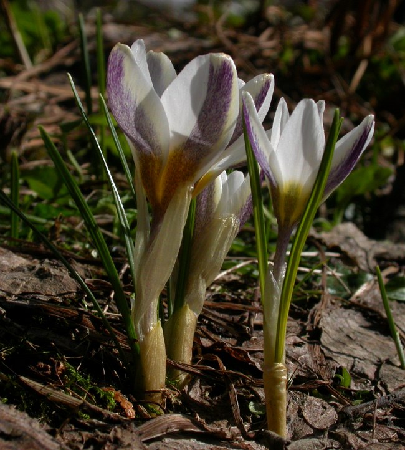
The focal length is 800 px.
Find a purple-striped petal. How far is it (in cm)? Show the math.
Position in the image: (202, 108)
Endpoints: (200, 176), (212, 53)
Size in pixels = √((212 − 200)² + (176 − 53)²) = 124 px
Real size ≈ 3.3 cm
Distance = focal length × real size ÷ size in pixels = 800 × 3.3 ÷ 124 = 21.3 cm
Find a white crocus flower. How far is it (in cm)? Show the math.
Position in the image: (172, 159)
Endpoints: (139, 389), (189, 62)
Size in pixels = √((189 − 139)² + (389 − 62)²) = 331 px
Real size ≈ 9.1 cm
Distance = focal length × real size ÷ size in pixels = 800 × 9.1 ÷ 331 = 22.0 cm
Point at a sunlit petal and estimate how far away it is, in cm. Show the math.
Position in the image: (136, 103)
Endpoints: (113, 48), (158, 156)
Size in pixels = √((158 − 113)² + (156 − 48)²) = 117 px
Real size ≈ 3.1 cm
Distance = focal length × real size ÷ size in pixels = 800 × 3.1 ÷ 117 = 21.2 cm
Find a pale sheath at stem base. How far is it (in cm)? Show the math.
Position in the image: (152, 364)
Endpoints: (150, 401), (158, 320)
Size in pixels = √((158 − 150)² + (401 − 320)²) = 81 px
Real size ≈ 2.3 cm
Distance = focal length × real size ÷ size in pixels = 800 × 2.3 ÷ 81 = 22.7 cm
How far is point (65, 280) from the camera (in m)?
0.296
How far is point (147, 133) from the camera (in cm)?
21.8
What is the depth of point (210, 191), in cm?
25.1
